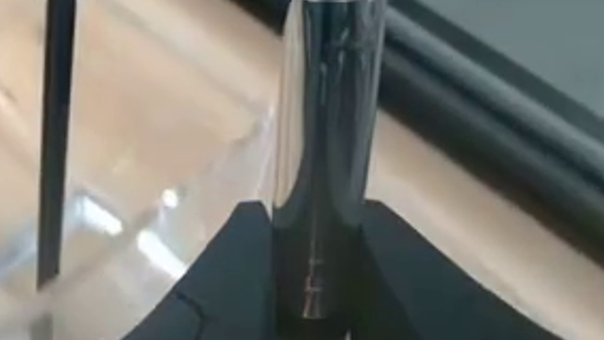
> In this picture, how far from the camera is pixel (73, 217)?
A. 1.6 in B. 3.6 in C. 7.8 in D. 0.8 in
C.
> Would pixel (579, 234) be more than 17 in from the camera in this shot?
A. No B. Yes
A.
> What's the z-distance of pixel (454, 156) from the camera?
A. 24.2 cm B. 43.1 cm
A.
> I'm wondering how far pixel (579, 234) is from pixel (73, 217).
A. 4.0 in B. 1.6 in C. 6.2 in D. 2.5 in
C.
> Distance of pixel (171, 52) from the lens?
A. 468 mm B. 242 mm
B.
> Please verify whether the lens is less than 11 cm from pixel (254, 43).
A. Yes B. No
B.
